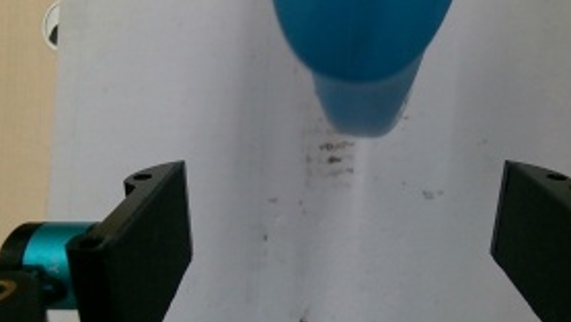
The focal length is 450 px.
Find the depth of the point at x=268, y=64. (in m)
0.384
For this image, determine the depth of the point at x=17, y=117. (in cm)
44.8
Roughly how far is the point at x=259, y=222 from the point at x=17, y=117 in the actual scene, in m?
0.271
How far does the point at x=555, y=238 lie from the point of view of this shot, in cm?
8.3
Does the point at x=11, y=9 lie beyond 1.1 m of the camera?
No.
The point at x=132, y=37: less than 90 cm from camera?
Yes.
